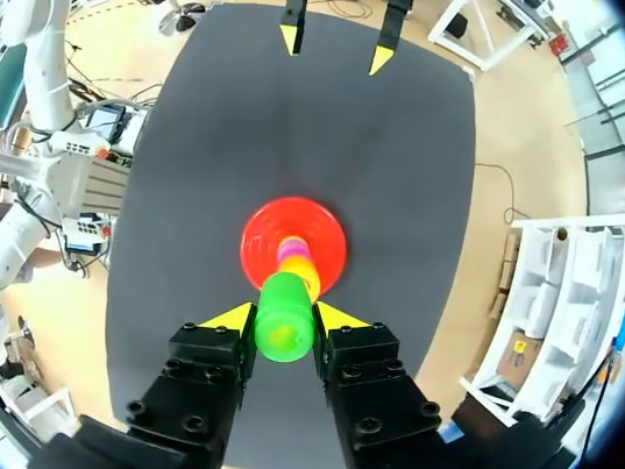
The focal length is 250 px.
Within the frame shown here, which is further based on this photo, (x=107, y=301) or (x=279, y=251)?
(x=107, y=301)

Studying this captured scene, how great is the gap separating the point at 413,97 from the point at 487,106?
132.3 cm

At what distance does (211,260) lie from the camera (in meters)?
0.398

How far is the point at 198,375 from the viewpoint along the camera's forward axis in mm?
65

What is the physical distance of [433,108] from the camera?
41.8 cm

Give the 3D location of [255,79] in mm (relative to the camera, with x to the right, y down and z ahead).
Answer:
(-104, -293, 390)

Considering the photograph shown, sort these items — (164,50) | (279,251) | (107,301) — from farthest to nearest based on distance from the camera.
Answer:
(164,50) → (107,301) → (279,251)

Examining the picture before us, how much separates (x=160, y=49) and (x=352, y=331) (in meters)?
1.836

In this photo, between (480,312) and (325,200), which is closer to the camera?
(325,200)

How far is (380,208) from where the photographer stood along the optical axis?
1.357 feet

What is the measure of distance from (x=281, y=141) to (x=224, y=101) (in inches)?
5.50

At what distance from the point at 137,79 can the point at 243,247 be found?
4.993 ft

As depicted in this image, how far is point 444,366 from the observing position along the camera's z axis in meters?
1.189

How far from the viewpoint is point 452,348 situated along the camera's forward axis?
3.887ft

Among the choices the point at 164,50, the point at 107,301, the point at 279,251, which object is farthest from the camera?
the point at 164,50

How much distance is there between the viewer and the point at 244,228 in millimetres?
400

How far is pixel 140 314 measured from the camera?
0.393 meters

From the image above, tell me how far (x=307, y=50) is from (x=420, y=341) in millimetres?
626

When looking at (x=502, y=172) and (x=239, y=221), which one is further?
(x=502, y=172)

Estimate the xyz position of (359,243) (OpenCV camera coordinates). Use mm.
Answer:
(79, 16, 413)

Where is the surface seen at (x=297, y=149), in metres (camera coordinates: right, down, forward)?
(-0.025, -0.144, 0.401)

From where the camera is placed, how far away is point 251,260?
0.381 meters

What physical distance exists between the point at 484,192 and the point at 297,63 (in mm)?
1283
